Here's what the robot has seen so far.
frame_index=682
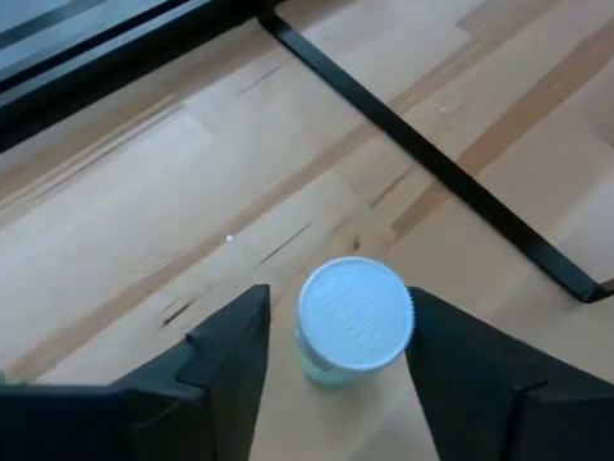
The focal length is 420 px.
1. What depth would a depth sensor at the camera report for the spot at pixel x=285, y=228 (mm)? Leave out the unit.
162
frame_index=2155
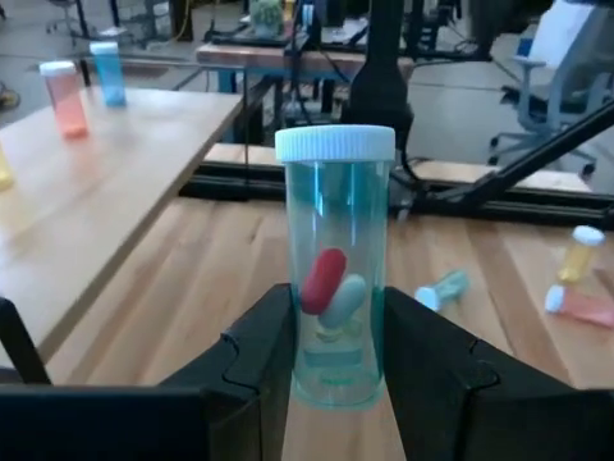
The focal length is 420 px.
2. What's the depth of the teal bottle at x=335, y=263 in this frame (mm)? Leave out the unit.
92
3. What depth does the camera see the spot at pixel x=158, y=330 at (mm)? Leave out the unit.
372
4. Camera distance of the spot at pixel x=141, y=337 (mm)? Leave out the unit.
365
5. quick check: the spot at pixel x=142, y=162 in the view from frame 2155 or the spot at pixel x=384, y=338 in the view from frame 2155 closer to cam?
spot at pixel x=384, y=338 in the view from frame 2155
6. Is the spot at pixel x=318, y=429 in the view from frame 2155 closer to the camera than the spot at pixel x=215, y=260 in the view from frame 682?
no
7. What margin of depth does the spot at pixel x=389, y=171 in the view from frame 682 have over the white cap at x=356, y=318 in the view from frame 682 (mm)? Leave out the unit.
86
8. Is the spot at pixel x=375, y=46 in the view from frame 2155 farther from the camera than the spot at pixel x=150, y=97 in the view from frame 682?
yes
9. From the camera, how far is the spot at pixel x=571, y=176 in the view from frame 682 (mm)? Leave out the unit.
180
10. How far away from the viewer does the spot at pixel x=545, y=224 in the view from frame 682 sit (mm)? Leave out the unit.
169
